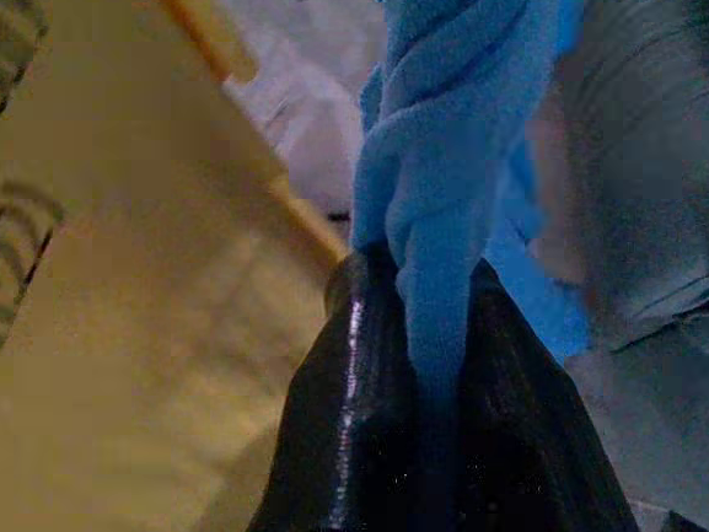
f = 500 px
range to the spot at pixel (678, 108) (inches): 15
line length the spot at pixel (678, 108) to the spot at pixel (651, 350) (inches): 9
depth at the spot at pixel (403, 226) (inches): 3
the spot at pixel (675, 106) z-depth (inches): 16
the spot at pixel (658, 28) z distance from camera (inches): 17
